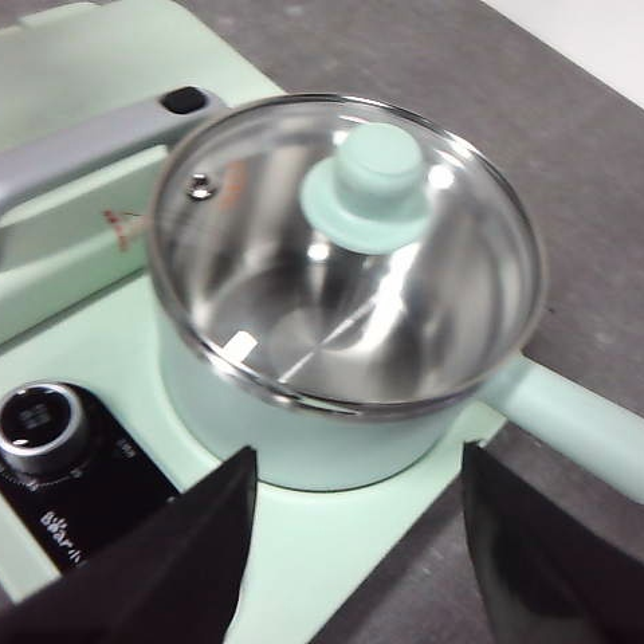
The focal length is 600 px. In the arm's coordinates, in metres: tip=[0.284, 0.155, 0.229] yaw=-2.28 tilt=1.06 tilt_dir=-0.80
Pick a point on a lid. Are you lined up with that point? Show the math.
Lid: pixel (366, 294)
Where the gripper would land if lowered vertically: (293, 634)
Error right in the picture: about 0.021 m
Error up in the picture: about 0.137 m
Picture right, in the arm's axes = (cos(yaw), sin(yaw)) = (cos(-2.28), sin(-2.28)) = (-0.651, -0.759)
Picture up, in the arm's axes = (-sin(yaw), cos(yaw)) = (0.759, -0.651)
Move = error right * picture right + error up * picture up = 0.021 * (-0.651, -0.759) + 0.137 * (0.759, -0.651) = (0.090, -0.105) m
New position = tip + move = (0.284, 0.155) + (0.090, -0.105) = (0.374, 0.050) m
Distance to move = sqrt(0.090^2 + (-0.105)^2) = 0.138 m
Lined up (within 0.02 m)? 0.138 >= 0.02, so no
